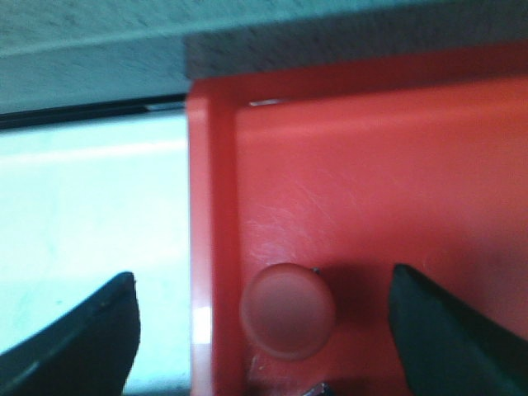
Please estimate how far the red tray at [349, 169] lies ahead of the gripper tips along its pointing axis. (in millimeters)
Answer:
134
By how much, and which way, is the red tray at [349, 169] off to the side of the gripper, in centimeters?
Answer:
right by 4.9
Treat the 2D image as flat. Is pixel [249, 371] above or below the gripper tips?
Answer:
below
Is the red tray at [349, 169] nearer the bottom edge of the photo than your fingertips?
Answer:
no
